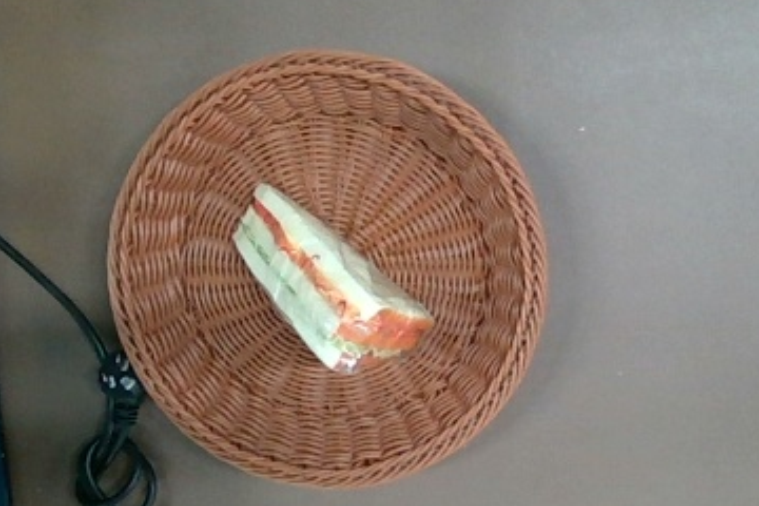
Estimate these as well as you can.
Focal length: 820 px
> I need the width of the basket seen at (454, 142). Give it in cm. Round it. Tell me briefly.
Maybe 29 cm.
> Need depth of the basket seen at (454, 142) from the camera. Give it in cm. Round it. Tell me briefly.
54 cm, roughly.
